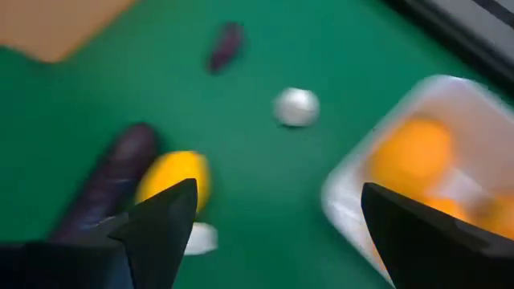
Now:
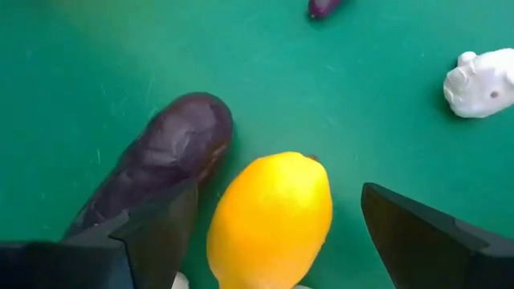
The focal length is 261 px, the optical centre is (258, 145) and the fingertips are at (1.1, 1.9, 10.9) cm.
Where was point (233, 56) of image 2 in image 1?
[166, 96]
